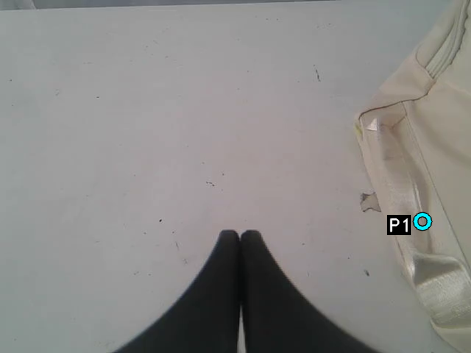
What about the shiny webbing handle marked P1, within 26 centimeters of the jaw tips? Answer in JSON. {"answer": true}
